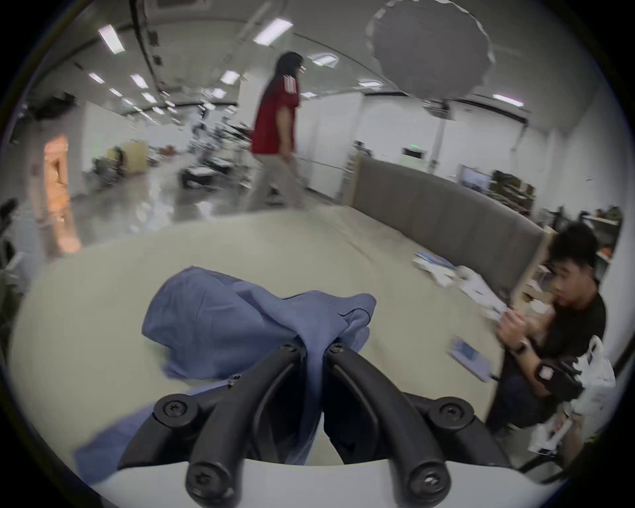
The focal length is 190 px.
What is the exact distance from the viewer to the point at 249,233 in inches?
26.82

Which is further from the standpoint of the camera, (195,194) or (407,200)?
(195,194)

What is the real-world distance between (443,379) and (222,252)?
681mm

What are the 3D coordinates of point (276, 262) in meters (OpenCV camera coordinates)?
(-0.120, 0.023, 0.546)

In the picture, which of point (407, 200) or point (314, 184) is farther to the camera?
point (314, 184)

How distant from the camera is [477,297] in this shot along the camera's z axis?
51.6 centimetres

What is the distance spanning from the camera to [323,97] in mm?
2389

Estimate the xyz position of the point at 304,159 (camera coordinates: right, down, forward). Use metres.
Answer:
(-0.246, -1.772, 3.189)

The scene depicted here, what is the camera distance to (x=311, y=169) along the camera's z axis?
3109mm

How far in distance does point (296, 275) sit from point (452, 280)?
23.01 inches

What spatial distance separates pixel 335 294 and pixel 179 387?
1.301ft

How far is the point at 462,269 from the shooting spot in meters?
0.621

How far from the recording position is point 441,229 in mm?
726

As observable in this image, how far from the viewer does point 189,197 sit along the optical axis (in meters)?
2.453

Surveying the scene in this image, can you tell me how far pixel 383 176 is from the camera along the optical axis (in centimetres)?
91.3

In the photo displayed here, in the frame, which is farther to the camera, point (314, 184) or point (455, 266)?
point (314, 184)

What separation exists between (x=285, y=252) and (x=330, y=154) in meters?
2.590

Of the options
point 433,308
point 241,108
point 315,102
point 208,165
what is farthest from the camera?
point 241,108

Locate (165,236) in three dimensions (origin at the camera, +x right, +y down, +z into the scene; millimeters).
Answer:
(-587, -71, 570)

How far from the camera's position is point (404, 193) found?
2.760ft

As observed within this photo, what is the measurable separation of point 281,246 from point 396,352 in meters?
0.474

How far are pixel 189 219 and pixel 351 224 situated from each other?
1.885m

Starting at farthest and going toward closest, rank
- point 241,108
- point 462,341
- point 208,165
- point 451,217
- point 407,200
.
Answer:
point 241,108, point 208,165, point 407,200, point 451,217, point 462,341
